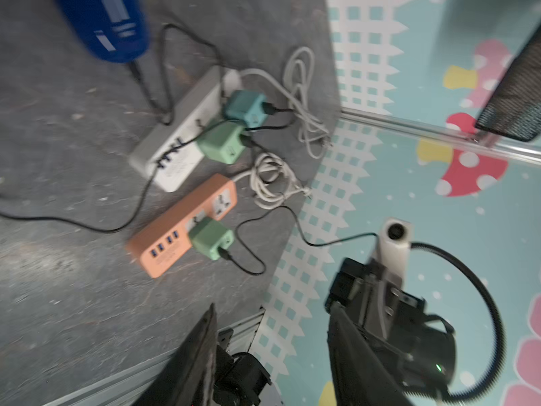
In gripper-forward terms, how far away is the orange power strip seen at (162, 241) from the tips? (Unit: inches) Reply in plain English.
Estimated 6.2 inches.
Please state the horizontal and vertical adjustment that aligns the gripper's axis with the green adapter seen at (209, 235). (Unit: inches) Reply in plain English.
Move 3.2 inches to the left and 3.5 inches down.
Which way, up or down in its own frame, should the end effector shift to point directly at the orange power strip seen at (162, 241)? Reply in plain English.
You'd move down.
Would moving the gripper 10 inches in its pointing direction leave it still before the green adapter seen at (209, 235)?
no
